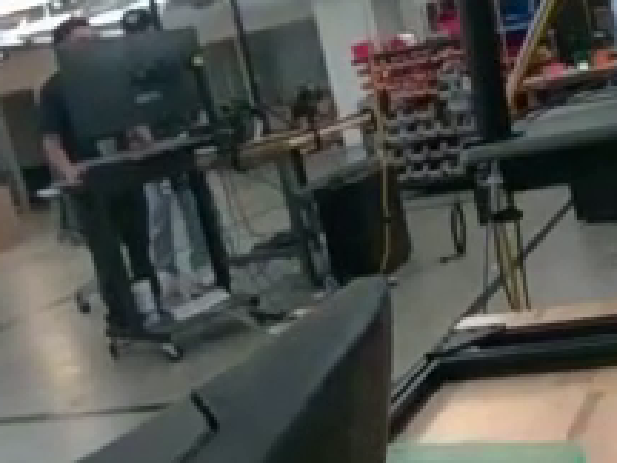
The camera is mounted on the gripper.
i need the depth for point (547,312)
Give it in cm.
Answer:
87.0
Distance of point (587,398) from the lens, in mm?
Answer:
686
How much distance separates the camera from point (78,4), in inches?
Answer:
205.9
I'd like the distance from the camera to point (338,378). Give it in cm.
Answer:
8.3
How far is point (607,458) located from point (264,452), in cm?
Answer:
57.2
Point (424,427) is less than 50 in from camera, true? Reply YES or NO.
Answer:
YES.
